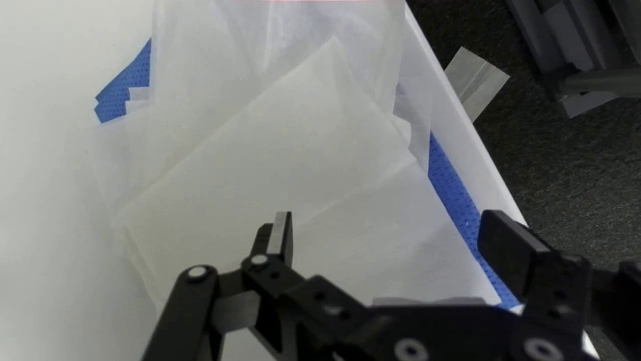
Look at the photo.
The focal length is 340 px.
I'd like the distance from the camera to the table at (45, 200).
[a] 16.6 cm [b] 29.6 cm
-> b
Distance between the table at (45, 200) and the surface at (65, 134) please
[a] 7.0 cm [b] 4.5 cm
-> a
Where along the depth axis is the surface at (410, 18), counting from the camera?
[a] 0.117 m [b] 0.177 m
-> b
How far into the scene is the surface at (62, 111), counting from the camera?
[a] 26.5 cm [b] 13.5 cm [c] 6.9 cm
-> a
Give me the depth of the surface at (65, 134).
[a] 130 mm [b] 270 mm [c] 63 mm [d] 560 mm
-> b
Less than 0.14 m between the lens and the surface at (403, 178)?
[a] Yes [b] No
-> b
